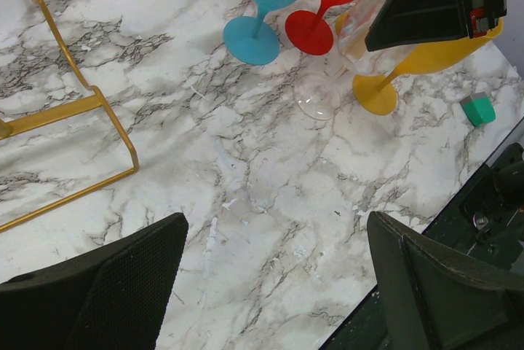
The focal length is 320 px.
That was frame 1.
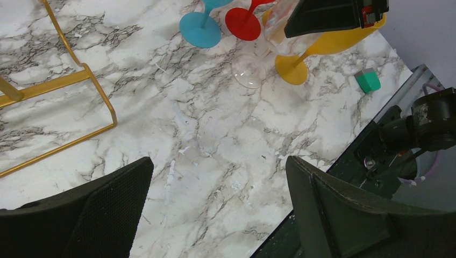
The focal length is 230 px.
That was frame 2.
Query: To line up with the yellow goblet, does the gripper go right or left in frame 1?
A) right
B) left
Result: A) right
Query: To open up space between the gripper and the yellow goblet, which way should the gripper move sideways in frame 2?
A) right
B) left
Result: B) left
